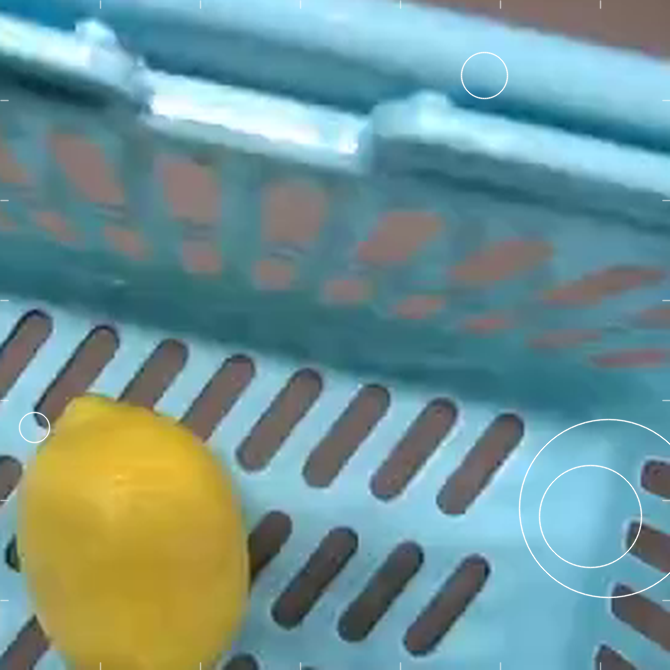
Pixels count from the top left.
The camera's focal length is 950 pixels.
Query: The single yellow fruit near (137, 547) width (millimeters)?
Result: 74 millimeters.
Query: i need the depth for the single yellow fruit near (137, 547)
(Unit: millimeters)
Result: 246 millimeters.
